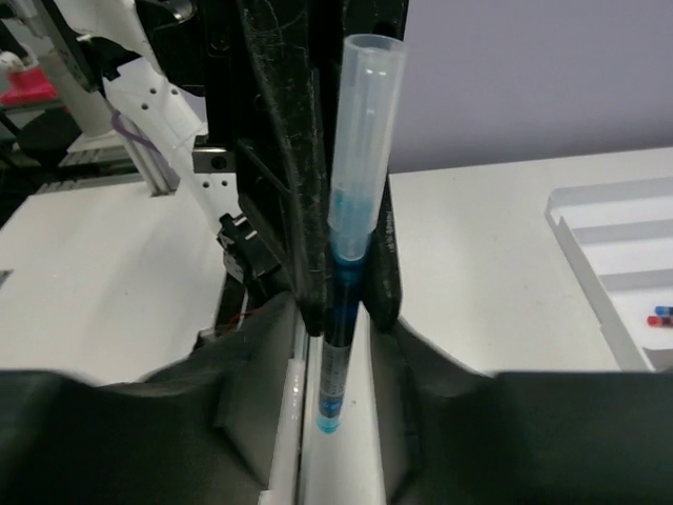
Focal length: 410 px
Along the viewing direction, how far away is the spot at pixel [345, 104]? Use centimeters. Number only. 9.0
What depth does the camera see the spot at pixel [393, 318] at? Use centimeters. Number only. 10.7
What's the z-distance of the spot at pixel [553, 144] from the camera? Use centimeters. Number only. 71.6
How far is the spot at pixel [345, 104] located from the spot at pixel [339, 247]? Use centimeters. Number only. 3.5
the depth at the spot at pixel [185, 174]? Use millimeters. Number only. 441
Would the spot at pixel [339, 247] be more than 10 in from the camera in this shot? no
